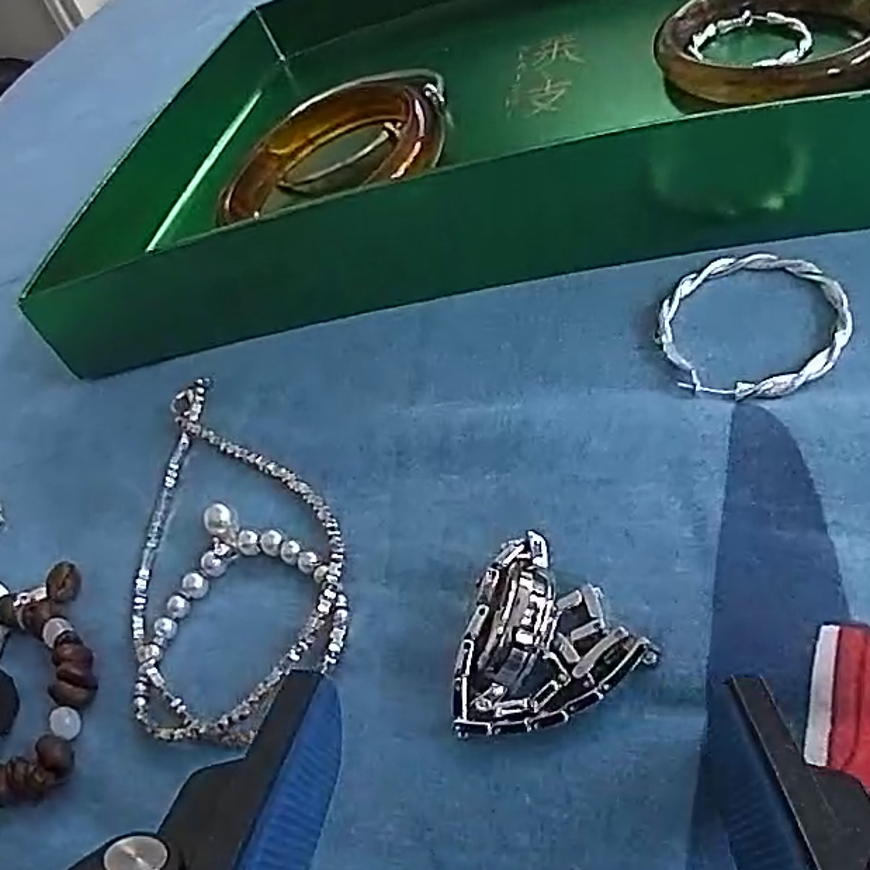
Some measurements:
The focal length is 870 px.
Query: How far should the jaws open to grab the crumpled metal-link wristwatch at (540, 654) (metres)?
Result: Approx. 0.033 m.
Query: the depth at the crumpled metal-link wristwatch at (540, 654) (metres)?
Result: Approx. 0.134 m.
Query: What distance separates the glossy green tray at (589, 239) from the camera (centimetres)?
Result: Approx. 19.2 cm.
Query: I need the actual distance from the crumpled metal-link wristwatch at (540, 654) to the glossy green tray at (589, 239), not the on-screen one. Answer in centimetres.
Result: Approx. 10.0 cm.
